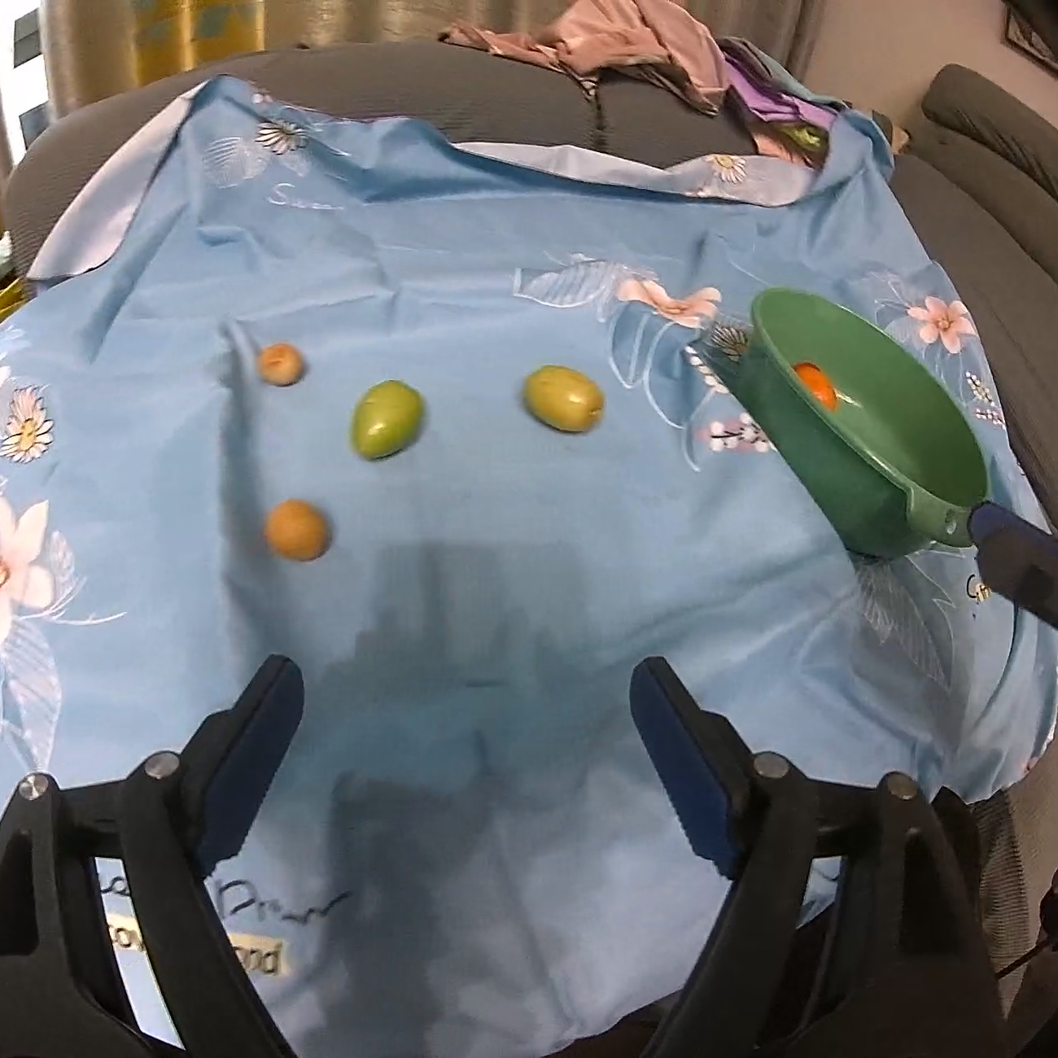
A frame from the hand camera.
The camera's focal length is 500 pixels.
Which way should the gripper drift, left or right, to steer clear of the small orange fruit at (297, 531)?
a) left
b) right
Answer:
b
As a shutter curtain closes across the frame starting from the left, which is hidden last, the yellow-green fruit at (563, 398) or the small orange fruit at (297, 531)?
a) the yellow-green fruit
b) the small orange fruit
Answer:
a
